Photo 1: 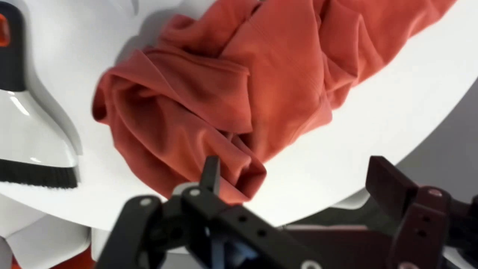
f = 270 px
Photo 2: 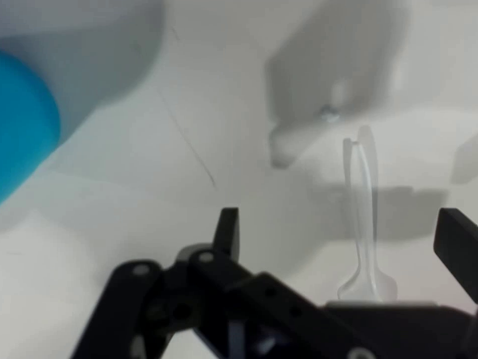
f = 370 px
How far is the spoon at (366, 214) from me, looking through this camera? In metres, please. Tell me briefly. That's 0.195 meters.
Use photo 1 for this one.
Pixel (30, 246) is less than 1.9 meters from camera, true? yes
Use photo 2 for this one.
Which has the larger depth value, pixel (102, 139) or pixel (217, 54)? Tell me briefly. Pixel (102, 139), by depth.
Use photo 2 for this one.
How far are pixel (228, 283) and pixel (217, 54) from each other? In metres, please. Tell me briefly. approx 0.107 meters
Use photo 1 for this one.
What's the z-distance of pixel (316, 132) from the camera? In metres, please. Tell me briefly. It's about 0.476 meters away.
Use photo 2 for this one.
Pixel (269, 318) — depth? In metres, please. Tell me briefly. 0.082 meters.
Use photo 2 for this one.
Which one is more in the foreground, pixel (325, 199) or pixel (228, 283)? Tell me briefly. Closer: pixel (228, 283)
